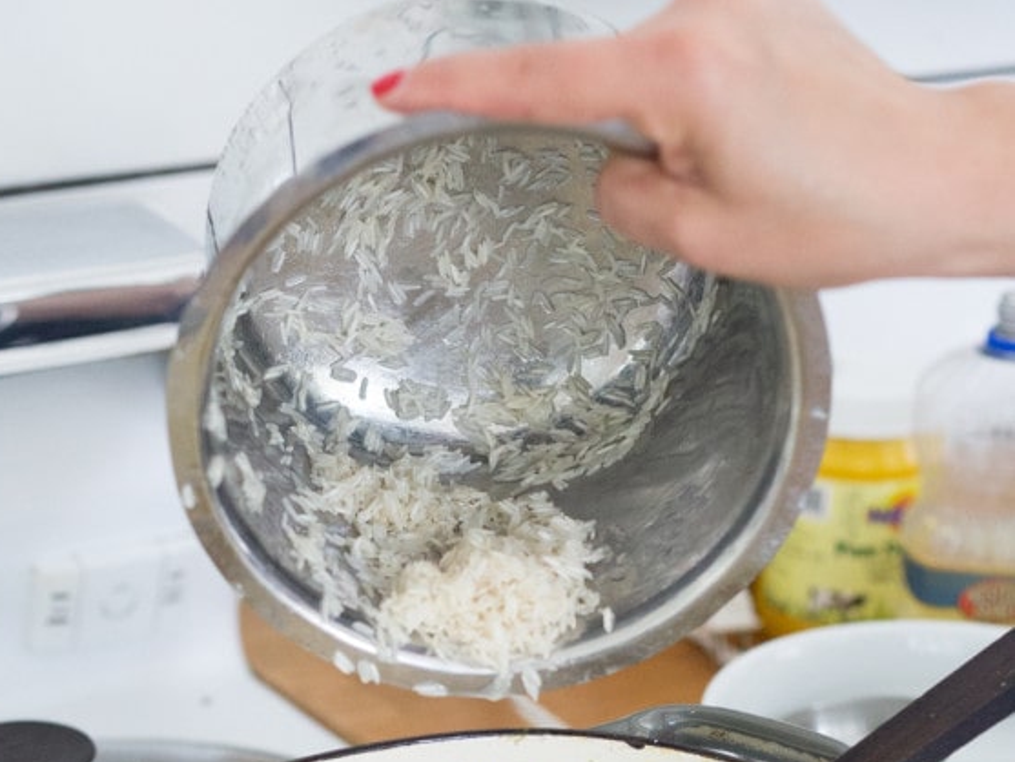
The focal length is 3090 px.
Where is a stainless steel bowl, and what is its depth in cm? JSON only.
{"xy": [487, 401], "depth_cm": 103.7}
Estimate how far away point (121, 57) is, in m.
1.226
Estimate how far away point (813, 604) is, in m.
1.381
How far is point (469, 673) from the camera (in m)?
1.033
